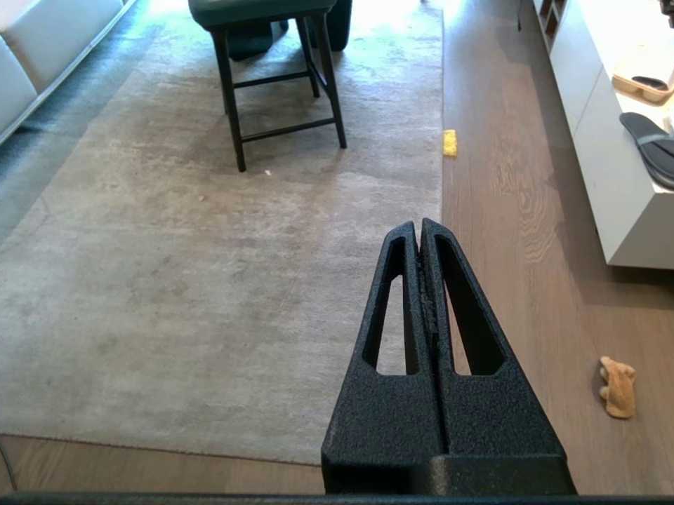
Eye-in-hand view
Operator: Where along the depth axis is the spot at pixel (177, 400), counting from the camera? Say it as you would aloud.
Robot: Four feet.
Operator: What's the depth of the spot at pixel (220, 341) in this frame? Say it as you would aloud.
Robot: Four feet.
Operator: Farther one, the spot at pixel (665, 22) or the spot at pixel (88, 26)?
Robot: The spot at pixel (88, 26).
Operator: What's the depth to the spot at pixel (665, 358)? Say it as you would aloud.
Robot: Four feet.
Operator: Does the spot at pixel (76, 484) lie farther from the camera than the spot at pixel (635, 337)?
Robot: No.
